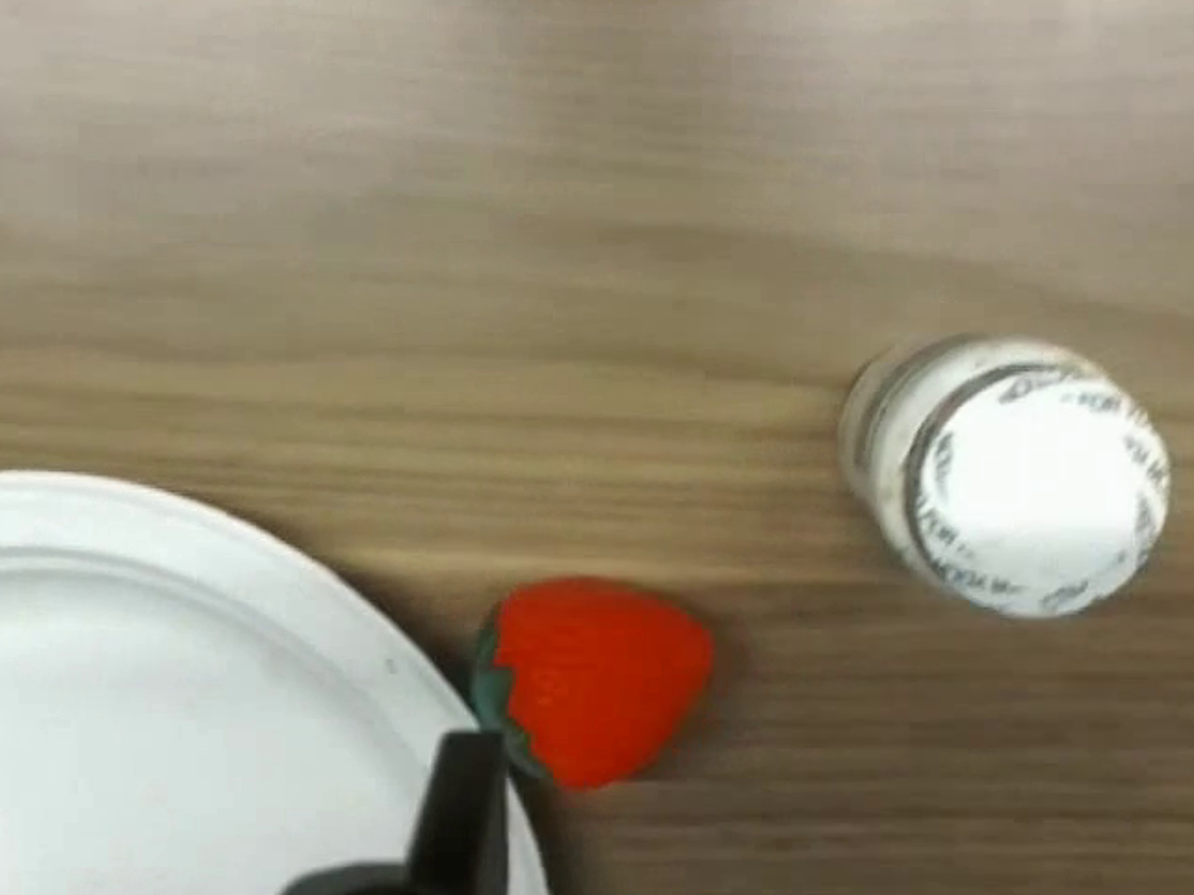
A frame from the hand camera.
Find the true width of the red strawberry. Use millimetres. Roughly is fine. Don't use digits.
Forty-four millimetres
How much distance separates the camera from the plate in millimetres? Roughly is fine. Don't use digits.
Three hundred sixteen millimetres
